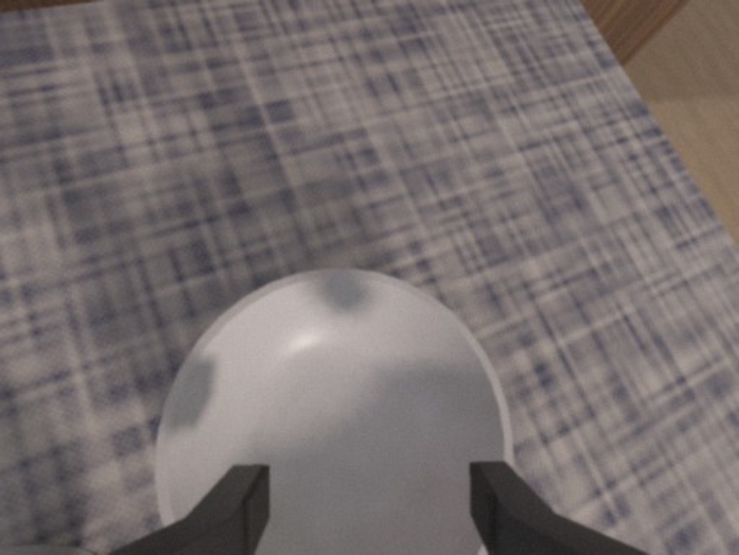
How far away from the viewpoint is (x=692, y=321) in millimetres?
211

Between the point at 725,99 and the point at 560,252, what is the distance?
205.1cm

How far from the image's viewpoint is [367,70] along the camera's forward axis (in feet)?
0.71

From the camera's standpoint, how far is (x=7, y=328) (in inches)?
5.88

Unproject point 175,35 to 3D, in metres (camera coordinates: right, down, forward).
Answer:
(-0.089, -0.110, 0.199)

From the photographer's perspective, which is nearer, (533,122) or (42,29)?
(42,29)

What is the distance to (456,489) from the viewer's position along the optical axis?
0.15 m

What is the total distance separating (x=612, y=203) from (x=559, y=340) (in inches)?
3.28

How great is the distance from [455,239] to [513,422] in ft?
0.27

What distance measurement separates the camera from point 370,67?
218 mm

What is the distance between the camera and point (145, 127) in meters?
0.18

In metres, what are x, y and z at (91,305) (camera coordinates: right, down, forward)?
(-0.100, 0.010, 0.157)

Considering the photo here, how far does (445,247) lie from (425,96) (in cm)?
8.2

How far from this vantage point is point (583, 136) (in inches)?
9.20

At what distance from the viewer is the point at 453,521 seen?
0.14 metres

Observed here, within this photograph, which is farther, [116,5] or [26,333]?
[116,5]

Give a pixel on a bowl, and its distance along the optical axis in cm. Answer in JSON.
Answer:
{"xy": [338, 416], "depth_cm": 15.9}
